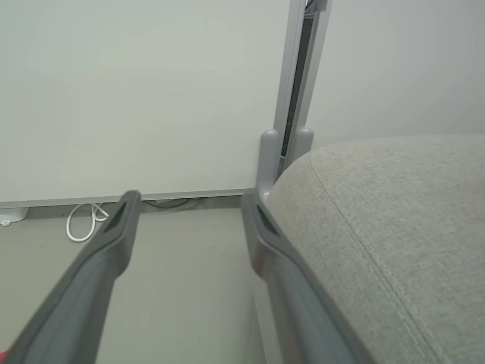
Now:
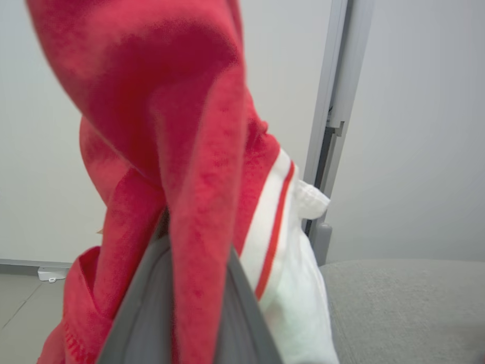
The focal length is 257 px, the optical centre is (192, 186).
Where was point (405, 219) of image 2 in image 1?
[394, 116]
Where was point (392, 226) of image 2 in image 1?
[379, 126]
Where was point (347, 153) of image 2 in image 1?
[333, 32]
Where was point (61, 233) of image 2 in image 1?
[2, 165]
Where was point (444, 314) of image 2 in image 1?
[469, 173]
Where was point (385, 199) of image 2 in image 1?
[373, 92]
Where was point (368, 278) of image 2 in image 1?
[365, 150]
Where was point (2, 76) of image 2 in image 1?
out of view
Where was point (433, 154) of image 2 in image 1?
[430, 31]
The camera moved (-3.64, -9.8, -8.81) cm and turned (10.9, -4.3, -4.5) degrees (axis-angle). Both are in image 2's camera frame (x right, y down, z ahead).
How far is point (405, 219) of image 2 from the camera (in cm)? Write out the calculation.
In image 1: (394, 116)
Lens distortion: too large to triangulate
Estimated depth: about 63.7 cm
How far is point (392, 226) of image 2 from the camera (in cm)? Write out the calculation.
In image 1: (379, 126)
Lens distortion: too large to triangulate
Estimated depth: about 64.8 cm
